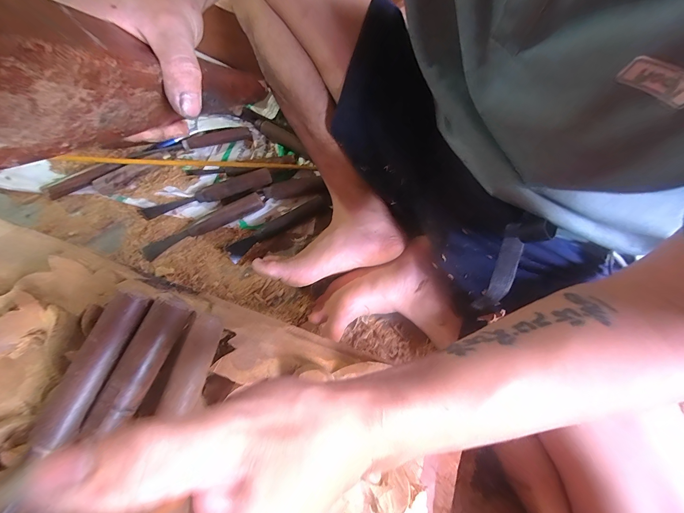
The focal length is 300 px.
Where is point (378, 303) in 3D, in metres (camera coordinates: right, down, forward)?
(0.051, 0.065, 0.413)

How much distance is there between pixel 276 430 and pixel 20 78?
0.165 meters

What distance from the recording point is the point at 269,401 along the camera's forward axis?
0.125 m

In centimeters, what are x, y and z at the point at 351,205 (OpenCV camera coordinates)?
(1.4, -7.4, 43.1)

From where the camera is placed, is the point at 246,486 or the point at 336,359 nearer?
the point at 246,486

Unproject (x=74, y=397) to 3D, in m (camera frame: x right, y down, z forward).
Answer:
(-0.196, 0.103, 0.218)

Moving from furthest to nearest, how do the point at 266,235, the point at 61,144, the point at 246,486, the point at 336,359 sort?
the point at 266,235
the point at 336,359
the point at 61,144
the point at 246,486

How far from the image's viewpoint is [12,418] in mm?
243

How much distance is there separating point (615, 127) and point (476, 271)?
211 mm

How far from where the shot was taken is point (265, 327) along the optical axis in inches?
11.51

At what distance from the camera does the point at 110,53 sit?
14.7 centimetres

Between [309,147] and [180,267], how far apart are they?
0.278 metres

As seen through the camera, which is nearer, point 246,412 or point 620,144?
point 246,412

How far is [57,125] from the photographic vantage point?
0.141 meters

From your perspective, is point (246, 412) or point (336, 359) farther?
point (336, 359)

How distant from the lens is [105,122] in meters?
0.168

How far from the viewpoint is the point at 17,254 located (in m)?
0.312

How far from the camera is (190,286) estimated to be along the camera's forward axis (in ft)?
1.521

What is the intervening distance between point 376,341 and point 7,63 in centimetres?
42.4

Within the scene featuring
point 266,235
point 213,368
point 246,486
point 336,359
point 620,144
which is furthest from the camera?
point 266,235

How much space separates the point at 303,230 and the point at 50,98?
38.6 cm

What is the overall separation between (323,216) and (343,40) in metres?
0.250

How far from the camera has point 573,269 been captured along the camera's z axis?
0.317 metres
